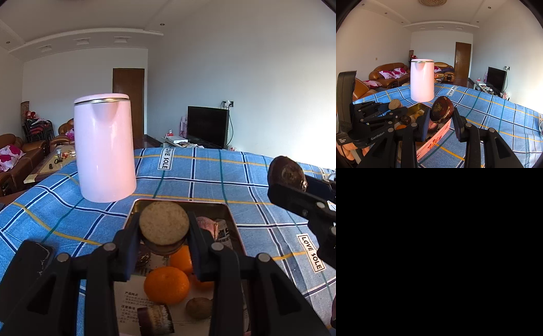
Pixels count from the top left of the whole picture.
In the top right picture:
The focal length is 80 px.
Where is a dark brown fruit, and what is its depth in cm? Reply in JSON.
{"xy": [441, 110], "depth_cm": 10.4}
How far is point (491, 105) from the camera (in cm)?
32.8
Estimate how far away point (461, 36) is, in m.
3.561
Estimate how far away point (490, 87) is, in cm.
168.3
